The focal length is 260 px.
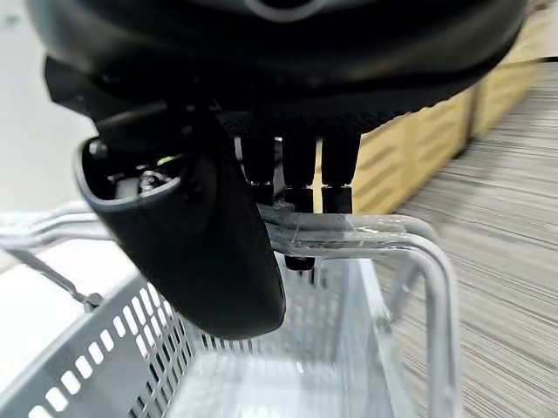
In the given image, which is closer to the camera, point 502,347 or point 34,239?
point 34,239

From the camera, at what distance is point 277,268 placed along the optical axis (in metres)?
0.086

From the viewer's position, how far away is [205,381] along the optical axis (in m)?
0.340

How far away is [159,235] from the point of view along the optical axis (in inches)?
2.31

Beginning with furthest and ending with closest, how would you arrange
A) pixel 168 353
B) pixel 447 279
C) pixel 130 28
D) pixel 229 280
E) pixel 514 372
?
1. pixel 514 372
2. pixel 168 353
3. pixel 447 279
4. pixel 229 280
5. pixel 130 28

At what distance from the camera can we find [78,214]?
11.1cm

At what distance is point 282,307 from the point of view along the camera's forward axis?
90mm

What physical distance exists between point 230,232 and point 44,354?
245mm

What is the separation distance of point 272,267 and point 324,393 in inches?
13.19

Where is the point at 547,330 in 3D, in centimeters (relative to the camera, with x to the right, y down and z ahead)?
(73.0, 30.8, 69.8)

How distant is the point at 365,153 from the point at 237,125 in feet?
2.432

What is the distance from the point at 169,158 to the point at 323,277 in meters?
0.308

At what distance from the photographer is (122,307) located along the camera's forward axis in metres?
0.254

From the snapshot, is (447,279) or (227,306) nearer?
(227,306)

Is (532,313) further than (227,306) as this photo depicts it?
Yes

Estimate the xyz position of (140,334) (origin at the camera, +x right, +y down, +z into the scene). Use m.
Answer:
(-0.142, 0.121, 0.270)

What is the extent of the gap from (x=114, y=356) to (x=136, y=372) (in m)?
0.035

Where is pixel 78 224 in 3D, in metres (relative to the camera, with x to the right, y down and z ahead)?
(-0.085, 0.003, 0.111)

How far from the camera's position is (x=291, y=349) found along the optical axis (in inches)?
14.58

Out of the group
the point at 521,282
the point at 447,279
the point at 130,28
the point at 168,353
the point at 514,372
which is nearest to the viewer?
the point at 130,28

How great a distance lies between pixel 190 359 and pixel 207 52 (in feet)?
1.282

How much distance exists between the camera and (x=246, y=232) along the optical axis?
68mm

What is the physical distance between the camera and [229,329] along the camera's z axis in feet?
0.269
